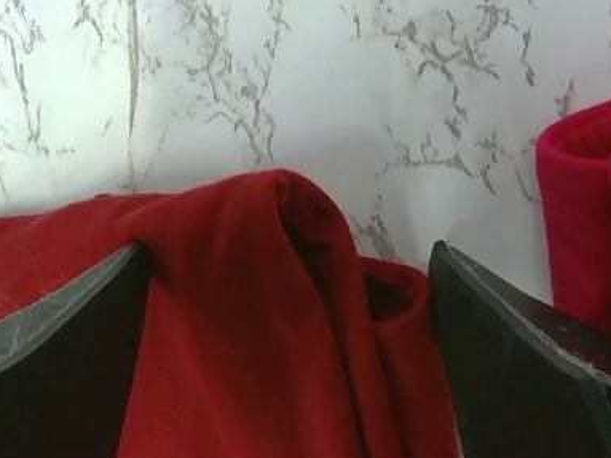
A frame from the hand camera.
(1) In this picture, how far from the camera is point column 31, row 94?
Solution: approx. 191mm
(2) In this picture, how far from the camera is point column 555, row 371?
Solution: approx. 81mm
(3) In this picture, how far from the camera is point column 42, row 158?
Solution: approx. 193mm
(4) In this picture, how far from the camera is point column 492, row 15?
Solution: approx. 141mm
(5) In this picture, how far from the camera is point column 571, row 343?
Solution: approx. 90mm
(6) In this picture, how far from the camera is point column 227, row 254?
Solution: approx. 142mm
